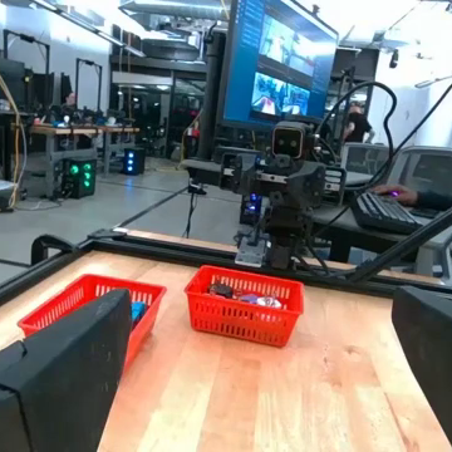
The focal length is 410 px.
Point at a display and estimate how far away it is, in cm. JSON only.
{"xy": [283, 43], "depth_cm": 124.3}
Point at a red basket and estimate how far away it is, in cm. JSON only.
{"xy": [229, 318], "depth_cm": 52.3}
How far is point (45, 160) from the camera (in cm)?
453.0
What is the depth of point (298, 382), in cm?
45.4
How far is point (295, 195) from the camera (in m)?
0.537
